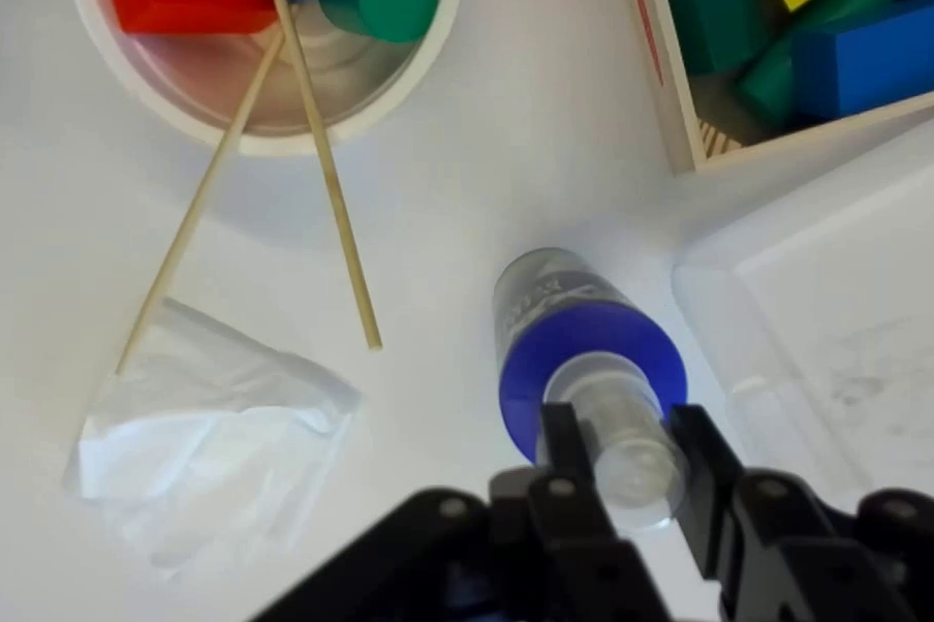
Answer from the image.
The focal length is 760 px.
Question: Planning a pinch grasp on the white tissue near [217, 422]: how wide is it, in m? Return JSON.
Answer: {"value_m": 0.112}

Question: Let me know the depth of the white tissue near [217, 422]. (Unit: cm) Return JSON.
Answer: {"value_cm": 36.1}

